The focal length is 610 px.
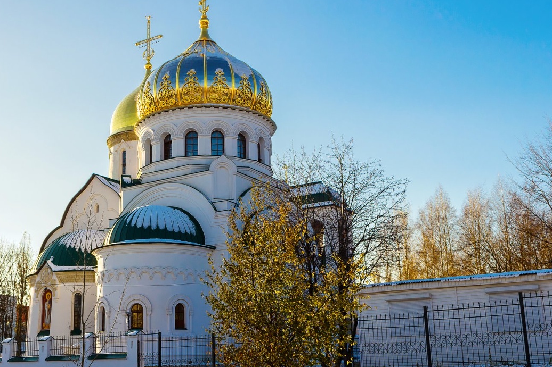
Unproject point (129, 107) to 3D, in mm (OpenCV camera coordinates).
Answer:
(-7887, -4128, 32490)

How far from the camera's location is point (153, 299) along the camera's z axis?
19540mm

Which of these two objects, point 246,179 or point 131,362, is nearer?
point 131,362

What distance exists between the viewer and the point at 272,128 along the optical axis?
2658cm

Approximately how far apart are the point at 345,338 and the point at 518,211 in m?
21.6

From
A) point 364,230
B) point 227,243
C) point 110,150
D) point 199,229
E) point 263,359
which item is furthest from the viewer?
point 110,150

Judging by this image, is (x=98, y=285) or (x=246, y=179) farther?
(x=246, y=179)

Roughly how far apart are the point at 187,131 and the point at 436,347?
13.7 m

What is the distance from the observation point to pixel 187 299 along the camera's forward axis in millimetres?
19940

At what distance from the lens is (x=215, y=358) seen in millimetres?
15339

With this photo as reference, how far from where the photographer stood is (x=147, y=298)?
1950 cm

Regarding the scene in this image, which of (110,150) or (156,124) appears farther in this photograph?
(110,150)

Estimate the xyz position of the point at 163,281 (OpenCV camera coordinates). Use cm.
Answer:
(-369, 323, 1982)

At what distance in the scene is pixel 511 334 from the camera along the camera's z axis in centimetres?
1407

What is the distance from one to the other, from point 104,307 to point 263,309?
12259 millimetres

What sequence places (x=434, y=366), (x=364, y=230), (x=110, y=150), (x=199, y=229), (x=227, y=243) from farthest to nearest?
(x=110, y=150), (x=199, y=229), (x=364, y=230), (x=434, y=366), (x=227, y=243)

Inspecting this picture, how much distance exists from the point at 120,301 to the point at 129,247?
5.82 ft

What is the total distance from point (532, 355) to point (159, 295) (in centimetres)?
1106

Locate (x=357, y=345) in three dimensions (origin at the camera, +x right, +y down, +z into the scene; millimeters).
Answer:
(2349, 4730, 17884)

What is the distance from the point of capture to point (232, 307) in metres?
9.18

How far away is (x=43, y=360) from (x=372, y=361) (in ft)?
28.0

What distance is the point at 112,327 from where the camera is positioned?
59.1ft

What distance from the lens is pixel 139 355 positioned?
14631 millimetres
